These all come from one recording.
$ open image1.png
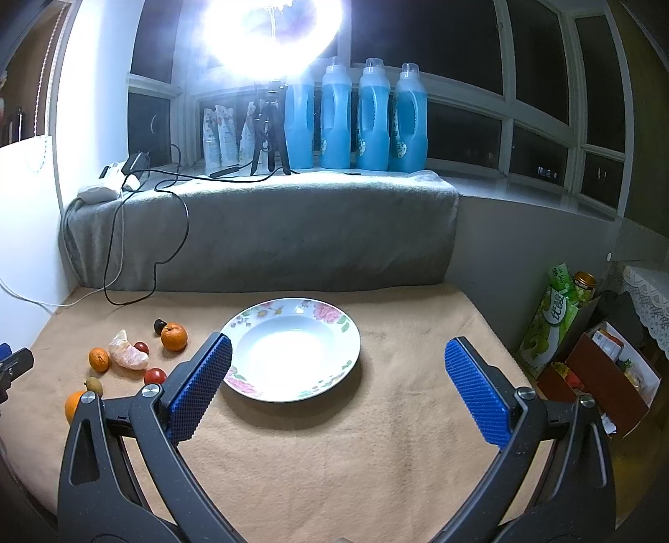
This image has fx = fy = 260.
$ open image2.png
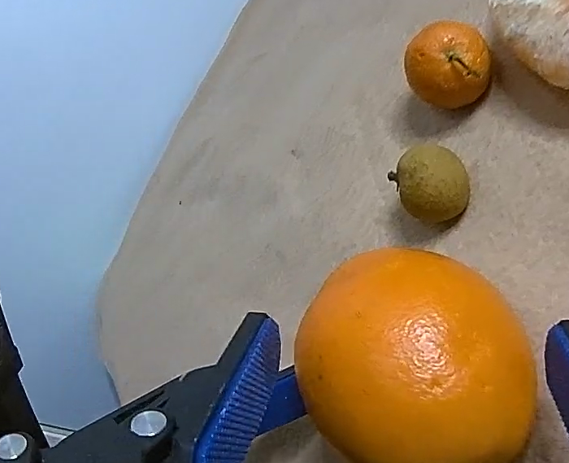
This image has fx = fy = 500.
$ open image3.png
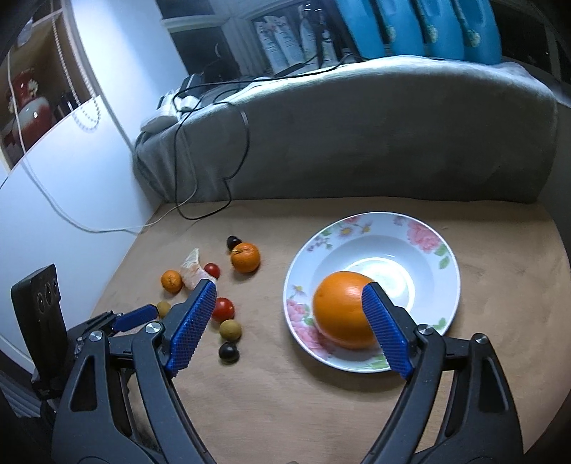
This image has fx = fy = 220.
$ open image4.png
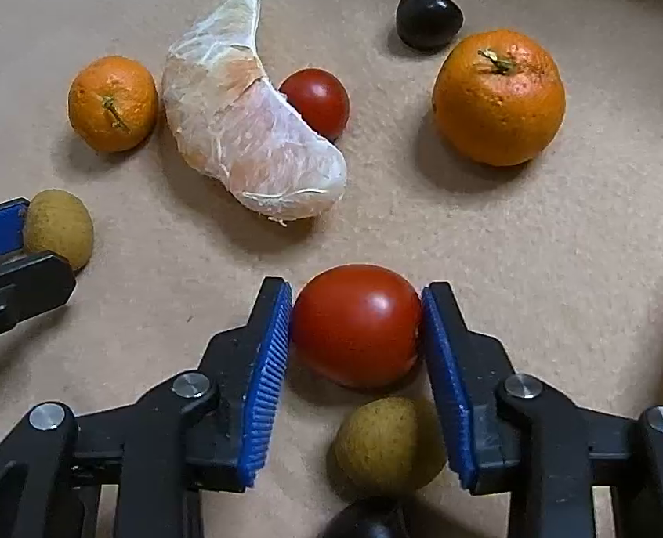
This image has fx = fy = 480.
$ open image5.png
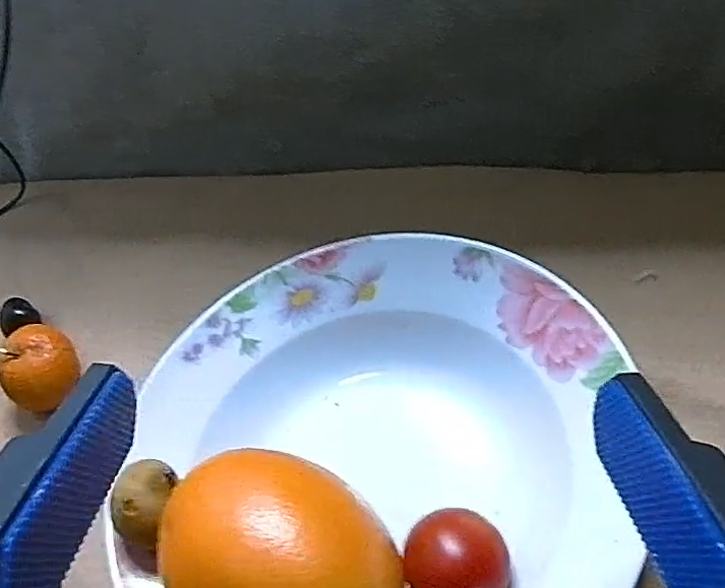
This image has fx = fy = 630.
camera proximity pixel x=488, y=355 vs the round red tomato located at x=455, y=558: The round red tomato located at x=455, y=558
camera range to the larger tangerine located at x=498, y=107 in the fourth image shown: 0.119 m
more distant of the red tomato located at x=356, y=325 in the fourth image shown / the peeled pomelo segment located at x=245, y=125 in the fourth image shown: The peeled pomelo segment
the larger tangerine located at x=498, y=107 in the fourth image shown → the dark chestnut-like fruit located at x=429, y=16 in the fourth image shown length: 0.055 m
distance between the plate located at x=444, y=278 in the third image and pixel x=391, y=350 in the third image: 0.145 m
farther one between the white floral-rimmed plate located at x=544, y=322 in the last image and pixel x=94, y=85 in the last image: Pixel x=94, y=85 in the last image
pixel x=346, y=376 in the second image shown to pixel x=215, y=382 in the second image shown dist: 0.036 m
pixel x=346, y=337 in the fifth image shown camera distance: 0.235 m
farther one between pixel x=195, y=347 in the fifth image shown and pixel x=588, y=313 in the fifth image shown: Pixel x=195, y=347 in the fifth image shown
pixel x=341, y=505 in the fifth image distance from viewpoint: 0.156 m
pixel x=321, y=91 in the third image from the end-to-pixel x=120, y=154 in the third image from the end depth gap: 0.197 m
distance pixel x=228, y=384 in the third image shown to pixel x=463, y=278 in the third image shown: 0.277 m
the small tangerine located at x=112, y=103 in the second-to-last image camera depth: 0.154 m
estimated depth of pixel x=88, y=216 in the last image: 0.351 m
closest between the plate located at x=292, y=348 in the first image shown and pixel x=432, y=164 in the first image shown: The plate located at x=292, y=348 in the first image shown
